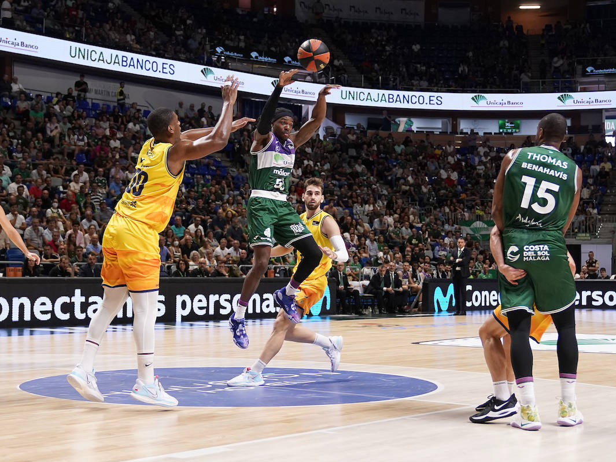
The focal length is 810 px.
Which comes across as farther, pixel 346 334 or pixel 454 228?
pixel 454 228

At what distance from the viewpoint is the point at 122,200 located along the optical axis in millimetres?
6073

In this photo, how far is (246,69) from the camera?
29407 mm

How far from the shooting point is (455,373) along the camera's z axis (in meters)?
7.96

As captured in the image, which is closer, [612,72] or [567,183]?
[567,183]

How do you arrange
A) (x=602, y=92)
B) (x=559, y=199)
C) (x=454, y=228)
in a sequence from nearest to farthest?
(x=559, y=199) → (x=454, y=228) → (x=602, y=92)

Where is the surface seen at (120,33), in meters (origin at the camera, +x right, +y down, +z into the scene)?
(-6.13, -6.45, 26.41)

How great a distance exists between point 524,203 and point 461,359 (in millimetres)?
4429

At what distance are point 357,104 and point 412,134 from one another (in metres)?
5.05

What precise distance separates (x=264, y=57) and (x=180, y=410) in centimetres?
2632

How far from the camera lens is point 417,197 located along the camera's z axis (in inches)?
1187

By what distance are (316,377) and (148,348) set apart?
215 cm

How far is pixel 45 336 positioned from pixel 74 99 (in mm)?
13694

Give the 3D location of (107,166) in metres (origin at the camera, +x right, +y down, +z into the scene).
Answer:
(-5.20, -1.68, 21.03)

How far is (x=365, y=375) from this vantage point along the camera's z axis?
25.5 ft

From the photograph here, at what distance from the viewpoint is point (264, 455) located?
4153 millimetres

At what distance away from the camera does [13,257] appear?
1579 cm

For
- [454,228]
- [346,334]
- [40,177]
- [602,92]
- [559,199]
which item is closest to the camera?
[559,199]

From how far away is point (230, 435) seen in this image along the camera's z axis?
470cm

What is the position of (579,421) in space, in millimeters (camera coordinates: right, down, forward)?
(1709, 1200, 5136)

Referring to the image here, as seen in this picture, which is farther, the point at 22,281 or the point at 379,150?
the point at 379,150

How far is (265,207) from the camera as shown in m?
7.37

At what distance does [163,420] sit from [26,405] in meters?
1.23
